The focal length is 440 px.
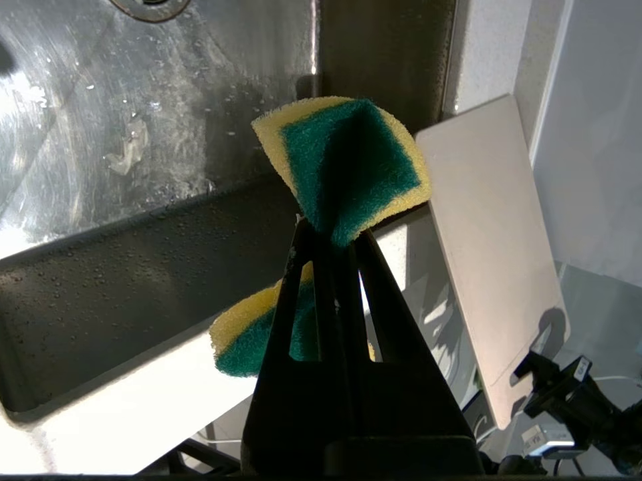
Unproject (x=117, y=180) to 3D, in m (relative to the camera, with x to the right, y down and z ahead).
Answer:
(-0.222, -0.065, 0.463)

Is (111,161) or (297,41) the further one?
(297,41)

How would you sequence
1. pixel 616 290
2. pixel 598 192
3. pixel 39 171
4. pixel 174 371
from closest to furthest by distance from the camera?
1. pixel 174 371
2. pixel 39 171
3. pixel 598 192
4. pixel 616 290

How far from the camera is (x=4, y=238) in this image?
0.40 m

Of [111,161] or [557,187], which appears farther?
[557,187]

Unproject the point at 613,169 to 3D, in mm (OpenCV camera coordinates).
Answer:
(394, -96, 613)

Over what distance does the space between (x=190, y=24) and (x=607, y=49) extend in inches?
20.08

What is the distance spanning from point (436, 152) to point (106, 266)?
1.204 ft

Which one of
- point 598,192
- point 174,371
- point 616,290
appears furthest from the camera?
point 616,290

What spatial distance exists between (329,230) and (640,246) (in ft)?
2.13

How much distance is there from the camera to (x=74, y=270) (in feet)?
1.34

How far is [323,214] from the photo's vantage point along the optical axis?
12.2 cm

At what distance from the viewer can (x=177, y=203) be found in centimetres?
52.3

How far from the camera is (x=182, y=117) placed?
0.50m

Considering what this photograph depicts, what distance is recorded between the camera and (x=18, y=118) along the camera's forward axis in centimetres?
38.2

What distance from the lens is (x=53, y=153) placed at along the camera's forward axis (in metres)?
0.41

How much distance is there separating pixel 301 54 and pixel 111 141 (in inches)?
11.42

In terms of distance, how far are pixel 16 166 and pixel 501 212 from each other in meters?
0.55

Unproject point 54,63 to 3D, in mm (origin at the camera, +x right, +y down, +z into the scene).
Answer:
(-249, -166, 392)

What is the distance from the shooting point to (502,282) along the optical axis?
573 millimetres

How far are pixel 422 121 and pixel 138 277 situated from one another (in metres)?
0.38

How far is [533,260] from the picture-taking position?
0.63m

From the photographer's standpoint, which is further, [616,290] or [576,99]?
[616,290]
